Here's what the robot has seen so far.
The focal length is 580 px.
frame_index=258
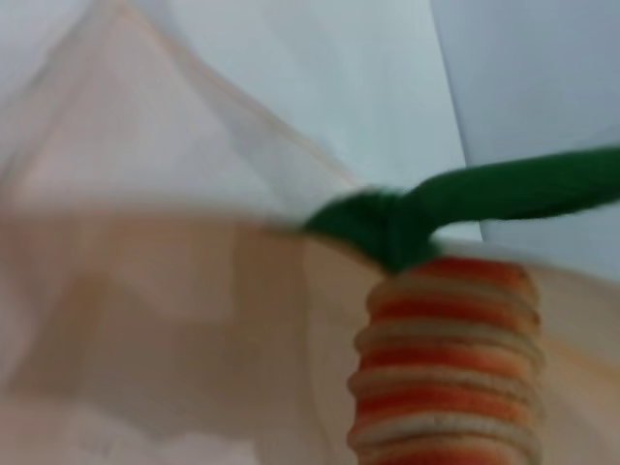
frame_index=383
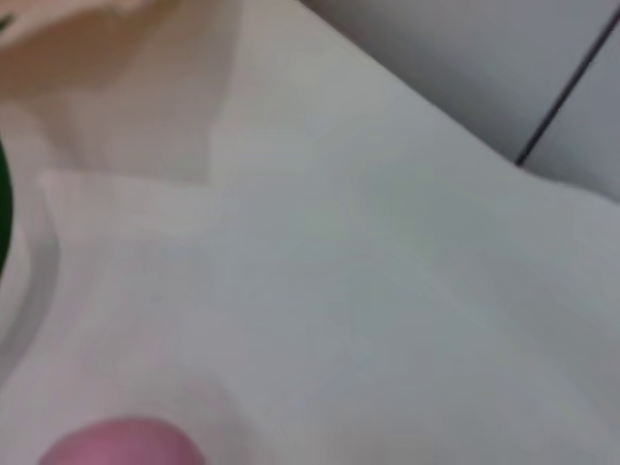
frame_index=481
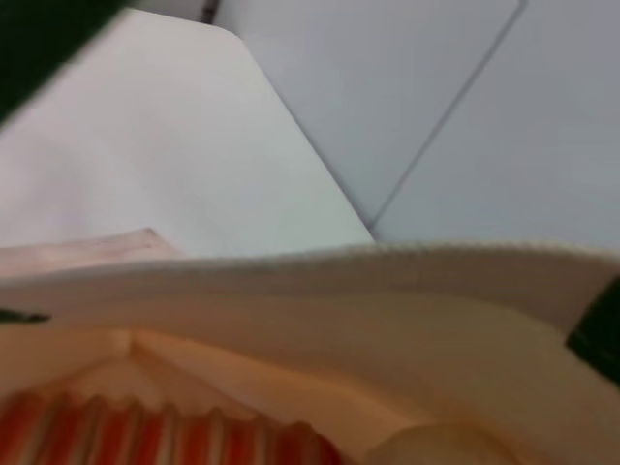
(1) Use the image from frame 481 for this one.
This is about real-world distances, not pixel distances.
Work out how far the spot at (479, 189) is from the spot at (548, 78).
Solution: 88 mm
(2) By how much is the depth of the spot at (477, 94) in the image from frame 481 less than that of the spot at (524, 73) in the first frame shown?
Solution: 102 mm
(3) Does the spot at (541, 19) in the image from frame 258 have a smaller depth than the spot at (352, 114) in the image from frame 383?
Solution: no
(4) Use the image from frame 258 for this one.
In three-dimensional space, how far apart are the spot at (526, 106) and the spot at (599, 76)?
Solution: 65 mm
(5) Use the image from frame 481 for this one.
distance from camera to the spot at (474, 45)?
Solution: 433 mm
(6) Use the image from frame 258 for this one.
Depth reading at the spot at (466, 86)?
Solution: 583 mm
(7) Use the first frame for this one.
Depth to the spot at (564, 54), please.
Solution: 506 mm
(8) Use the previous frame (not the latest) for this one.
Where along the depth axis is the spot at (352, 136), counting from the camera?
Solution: 337 mm
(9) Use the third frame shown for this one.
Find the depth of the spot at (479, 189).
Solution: 432 mm
